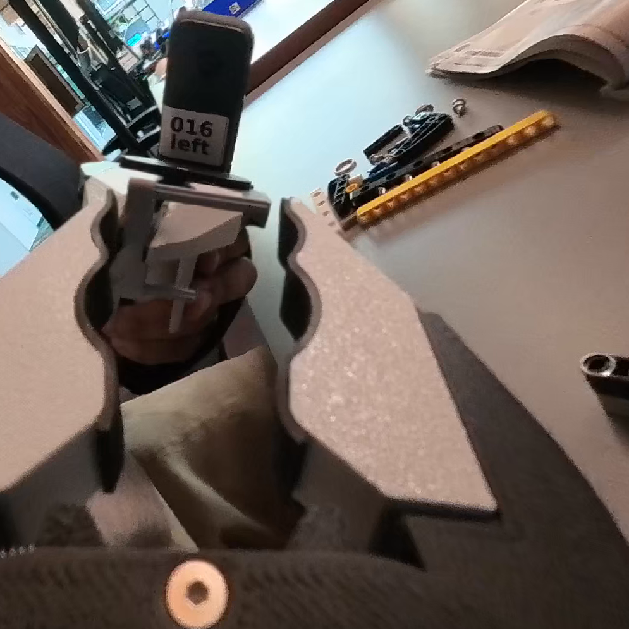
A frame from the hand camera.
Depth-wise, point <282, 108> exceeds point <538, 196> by 33.8 cm.
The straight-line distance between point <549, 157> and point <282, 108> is 39.4 cm.
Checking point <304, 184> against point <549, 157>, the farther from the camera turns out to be point <304, 184>.
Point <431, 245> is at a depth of 25.2 cm.
